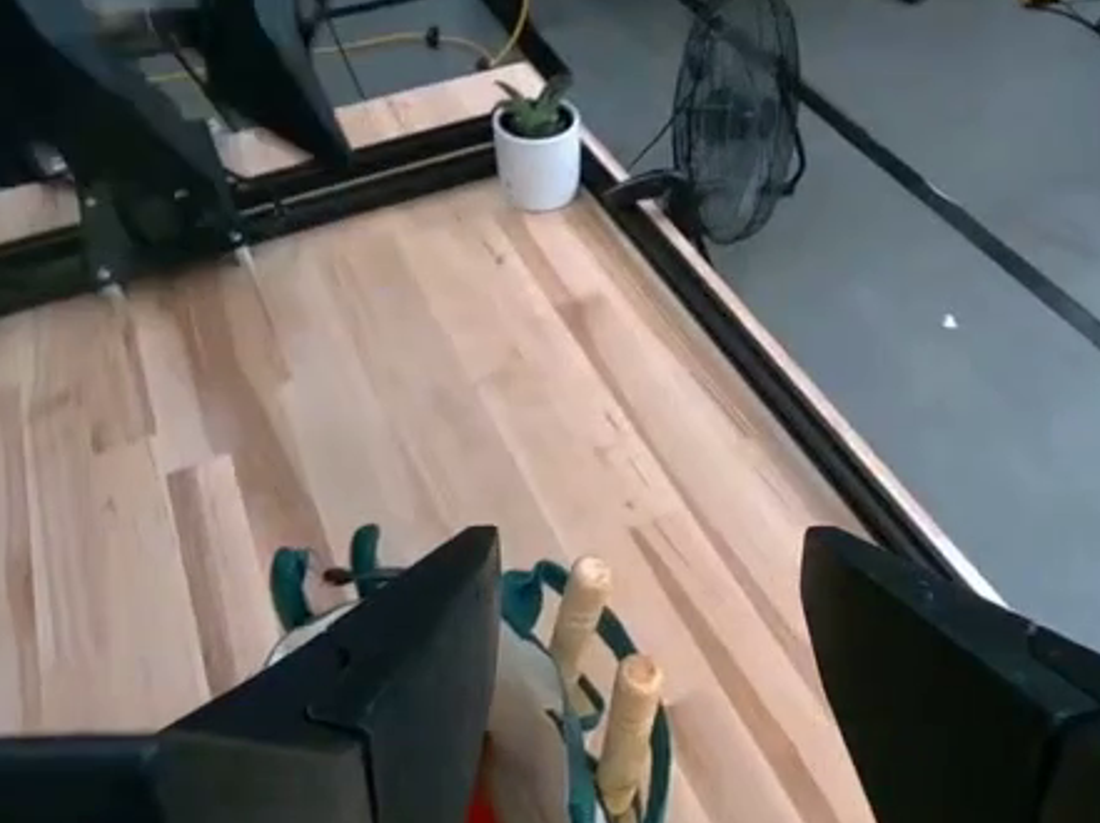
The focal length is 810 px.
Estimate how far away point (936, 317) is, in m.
1.859
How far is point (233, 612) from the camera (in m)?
0.496
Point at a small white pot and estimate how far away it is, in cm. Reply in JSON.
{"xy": [537, 163], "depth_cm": 70.4}
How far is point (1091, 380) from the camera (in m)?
1.738
